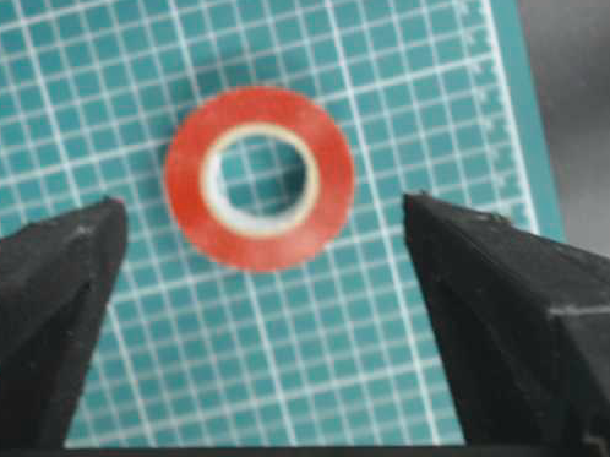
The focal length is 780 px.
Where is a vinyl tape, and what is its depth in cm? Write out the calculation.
Pixel: (241, 239)
Edges: (169, 198), (351, 158)
Span in the image = √((351 − 169)² + (198 − 158)²) = 186 px
Physical span ≈ 6.0 cm
Depth = focal length × physical span ÷ span in the image = 780 × 6.0 ÷ 186 = 25.2 cm
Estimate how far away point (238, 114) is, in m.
0.248
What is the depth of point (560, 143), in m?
0.267
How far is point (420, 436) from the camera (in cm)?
28.5
